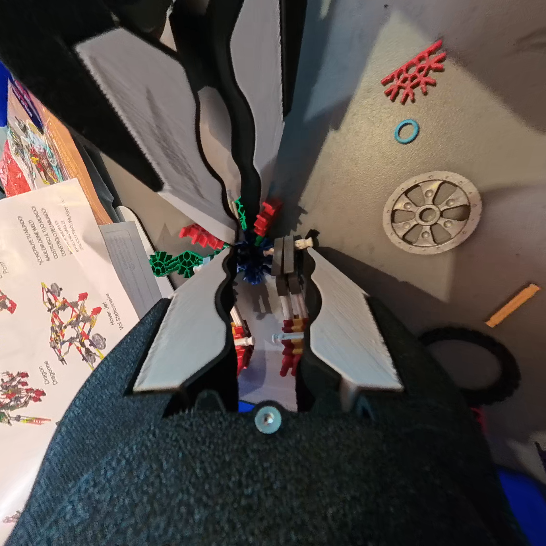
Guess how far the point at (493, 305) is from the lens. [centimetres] 11.1
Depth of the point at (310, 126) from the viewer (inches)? 5.1
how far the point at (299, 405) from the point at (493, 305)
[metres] 0.162
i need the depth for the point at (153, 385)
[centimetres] 6.2
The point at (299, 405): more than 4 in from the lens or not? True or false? true
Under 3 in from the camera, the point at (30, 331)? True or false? false
